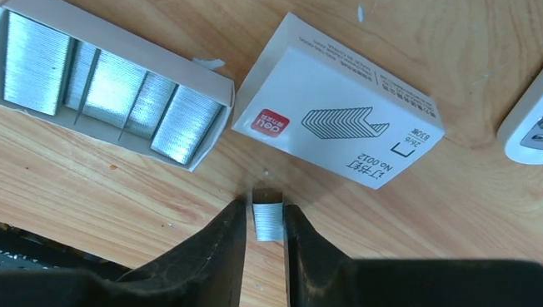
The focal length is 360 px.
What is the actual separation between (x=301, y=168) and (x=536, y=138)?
77mm

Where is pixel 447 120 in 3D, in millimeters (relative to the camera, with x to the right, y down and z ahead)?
(59, -11, 120)

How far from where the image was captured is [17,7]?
0.258ft

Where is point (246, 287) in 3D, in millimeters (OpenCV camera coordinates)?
(-14, 76, 201)

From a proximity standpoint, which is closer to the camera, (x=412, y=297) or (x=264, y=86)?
(x=412, y=297)

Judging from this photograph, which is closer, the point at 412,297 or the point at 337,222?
the point at 412,297

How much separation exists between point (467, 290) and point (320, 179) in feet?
0.351

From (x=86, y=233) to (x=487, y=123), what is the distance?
168mm

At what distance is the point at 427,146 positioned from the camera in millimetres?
104

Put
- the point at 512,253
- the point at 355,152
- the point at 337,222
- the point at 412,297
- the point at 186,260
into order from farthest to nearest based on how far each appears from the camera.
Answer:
the point at 512,253 → the point at 337,222 → the point at 355,152 → the point at 186,260 → the point at 412,297

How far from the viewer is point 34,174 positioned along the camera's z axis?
0.132 metres

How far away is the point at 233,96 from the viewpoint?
0.100 meters

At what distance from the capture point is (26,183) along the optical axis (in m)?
0.135

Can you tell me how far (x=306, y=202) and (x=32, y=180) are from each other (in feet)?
0.346

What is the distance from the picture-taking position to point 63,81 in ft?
0.301

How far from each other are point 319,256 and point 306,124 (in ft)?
0.115

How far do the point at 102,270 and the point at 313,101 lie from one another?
16.9 centimetres

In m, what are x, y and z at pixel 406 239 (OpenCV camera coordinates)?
(0.065, 0.042, 0.171)

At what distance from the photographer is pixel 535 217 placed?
161 millimetres

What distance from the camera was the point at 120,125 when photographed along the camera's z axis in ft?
0.347

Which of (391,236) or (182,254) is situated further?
(391,236)

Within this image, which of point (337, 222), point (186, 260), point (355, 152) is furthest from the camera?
point (337, 222)

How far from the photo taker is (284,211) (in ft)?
0.433
